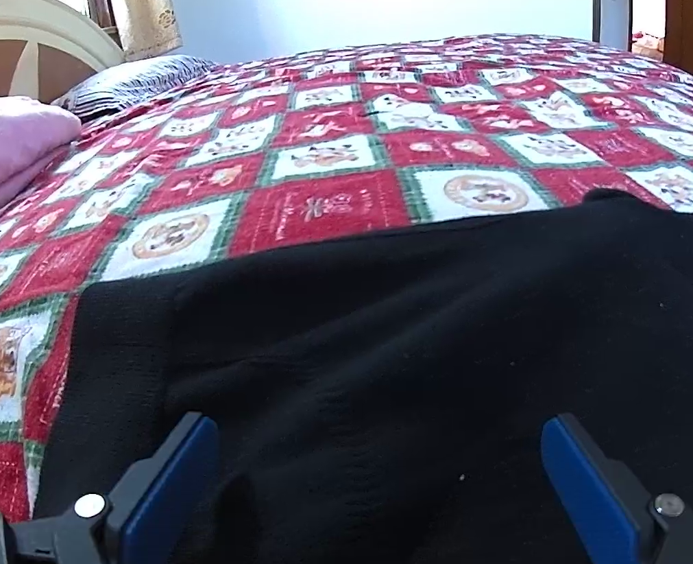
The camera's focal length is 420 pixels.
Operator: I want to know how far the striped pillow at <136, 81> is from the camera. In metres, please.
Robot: 0.979 meters.
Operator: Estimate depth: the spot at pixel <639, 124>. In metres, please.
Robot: 0.358 meters.
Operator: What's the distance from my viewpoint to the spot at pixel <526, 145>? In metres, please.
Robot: 0.321 meters.
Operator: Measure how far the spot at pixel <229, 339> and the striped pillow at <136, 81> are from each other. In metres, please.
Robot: 1.161 meters.
